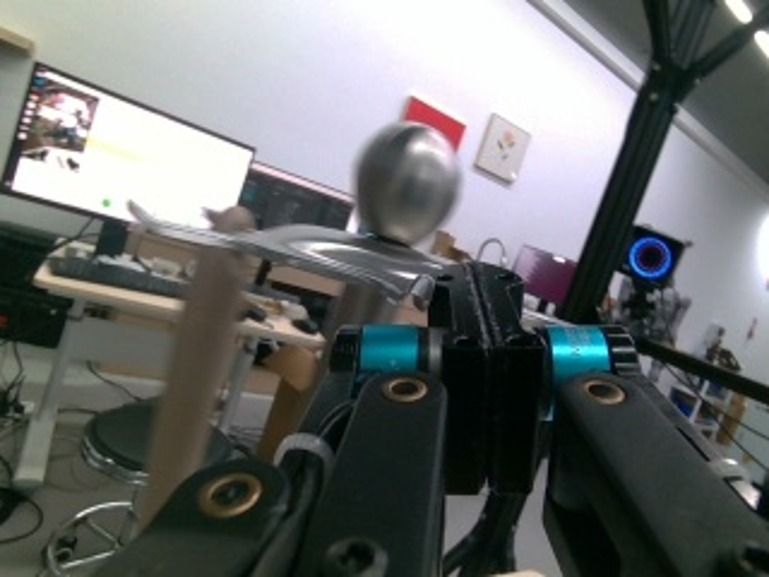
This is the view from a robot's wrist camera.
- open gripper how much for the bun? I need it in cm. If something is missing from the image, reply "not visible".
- not visible
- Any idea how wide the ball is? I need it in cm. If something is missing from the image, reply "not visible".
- Roughly 3.0 cm.
